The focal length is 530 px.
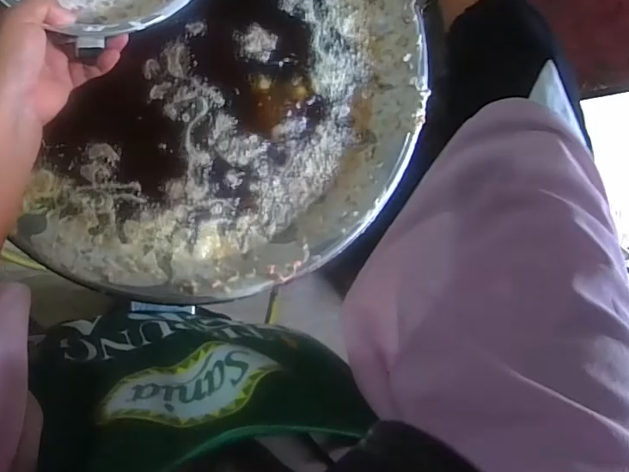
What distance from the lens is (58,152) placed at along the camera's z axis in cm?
44.7

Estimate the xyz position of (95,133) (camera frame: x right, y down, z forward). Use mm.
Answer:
(-203, -95, 458)

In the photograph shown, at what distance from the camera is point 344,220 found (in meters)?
0.53

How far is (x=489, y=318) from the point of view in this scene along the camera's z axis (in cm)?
26.2

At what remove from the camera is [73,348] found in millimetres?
310

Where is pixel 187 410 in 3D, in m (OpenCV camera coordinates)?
(-0.060, 0.092, 0.260)

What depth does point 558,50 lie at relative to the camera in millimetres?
324

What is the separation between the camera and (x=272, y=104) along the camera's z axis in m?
0.52

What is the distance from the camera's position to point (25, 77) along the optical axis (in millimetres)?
280

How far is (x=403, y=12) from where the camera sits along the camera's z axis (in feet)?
1.74

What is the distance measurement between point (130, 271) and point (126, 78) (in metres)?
0.18

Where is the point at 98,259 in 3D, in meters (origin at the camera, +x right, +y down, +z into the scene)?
(-0.195, 0.024, 0.455)

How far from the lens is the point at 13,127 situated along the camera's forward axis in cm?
28.2
